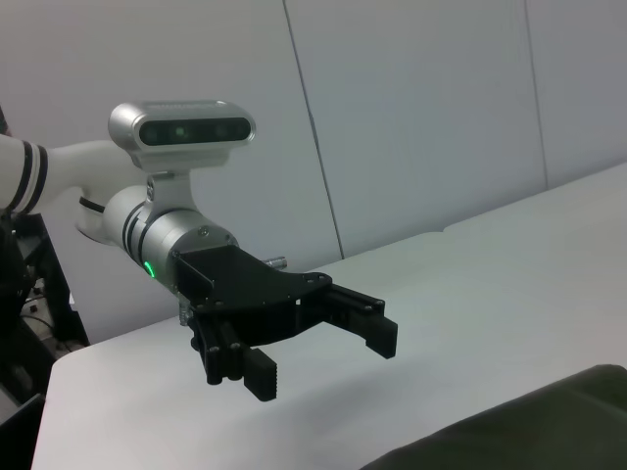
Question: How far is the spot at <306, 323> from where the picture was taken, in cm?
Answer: It's about 37.0 cm away.

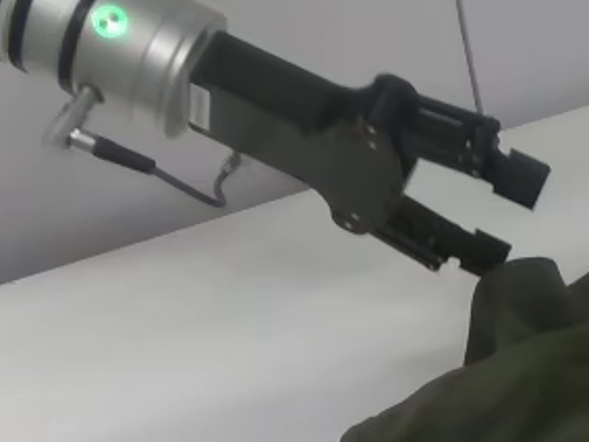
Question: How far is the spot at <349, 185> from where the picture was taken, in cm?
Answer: It's about 50.5 cm away.

